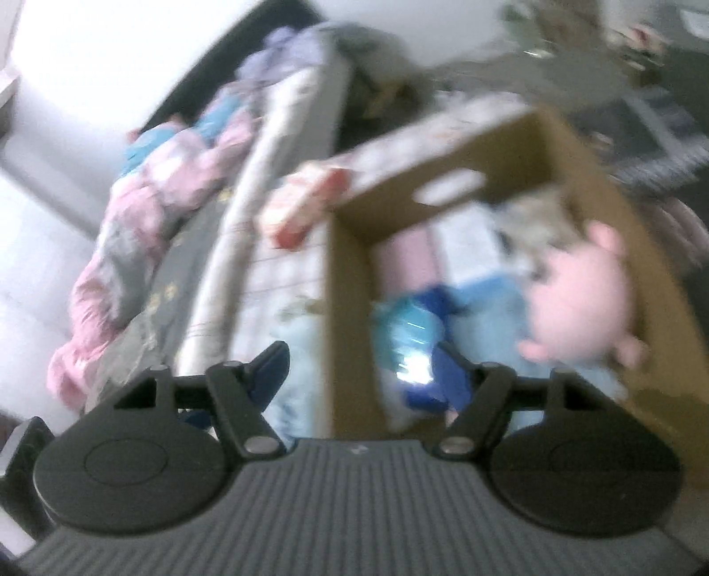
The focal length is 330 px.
Distance (the brown cardboard box at pixel column 350, row 275, the point at column 606, row 288)	25.3 cm
depth at the brown cardboard box at pixel column 350, row 275	35.7 cm
real distance the pink plush toy at pixel column 581, row 301 to the point at column 542, row 324	3.8 cm
the point at column 164, row 147–the point at column 413, row 230 distance	120.5 cm
viewer distance to the pink plush toy at pixel column 581, row 301	22.1 cm
